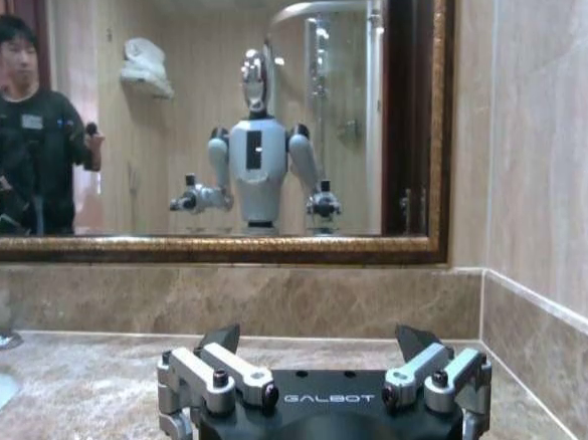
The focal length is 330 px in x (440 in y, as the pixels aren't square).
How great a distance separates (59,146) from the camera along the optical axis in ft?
5.304

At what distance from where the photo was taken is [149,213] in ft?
8.769

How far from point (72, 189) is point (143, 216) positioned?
2.783ft

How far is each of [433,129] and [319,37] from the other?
7.015 feet

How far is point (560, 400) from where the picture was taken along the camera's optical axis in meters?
0.476

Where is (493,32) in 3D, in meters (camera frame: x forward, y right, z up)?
(0.690, 0.426, 0.301)

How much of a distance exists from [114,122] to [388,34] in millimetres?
1880

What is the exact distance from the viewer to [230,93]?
275.6 cm

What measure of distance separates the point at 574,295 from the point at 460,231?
0.258 m

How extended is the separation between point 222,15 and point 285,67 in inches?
23.47

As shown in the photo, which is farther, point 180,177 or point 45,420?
point 180,177

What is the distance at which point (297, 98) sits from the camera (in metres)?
2.740

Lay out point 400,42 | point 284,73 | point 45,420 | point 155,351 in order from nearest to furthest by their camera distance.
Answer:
point 45,420
point 155,351
point 400,42
point 284,73

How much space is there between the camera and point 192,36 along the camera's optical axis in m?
2.779

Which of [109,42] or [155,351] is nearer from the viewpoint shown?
[155,351]

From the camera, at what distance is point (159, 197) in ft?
8.990

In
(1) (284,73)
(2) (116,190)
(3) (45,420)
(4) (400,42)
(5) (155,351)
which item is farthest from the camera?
(1) (284,73)

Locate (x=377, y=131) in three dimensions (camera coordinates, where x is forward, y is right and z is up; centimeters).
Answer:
(173.5, 44.4, 35.5)

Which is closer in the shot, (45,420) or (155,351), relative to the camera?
(45,420)

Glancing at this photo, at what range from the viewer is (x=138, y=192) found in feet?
8.379

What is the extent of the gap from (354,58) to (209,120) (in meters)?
1.230

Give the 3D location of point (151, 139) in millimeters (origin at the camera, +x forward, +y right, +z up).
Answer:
(2750, -1186, 505)

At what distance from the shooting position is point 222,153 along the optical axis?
1.599 m
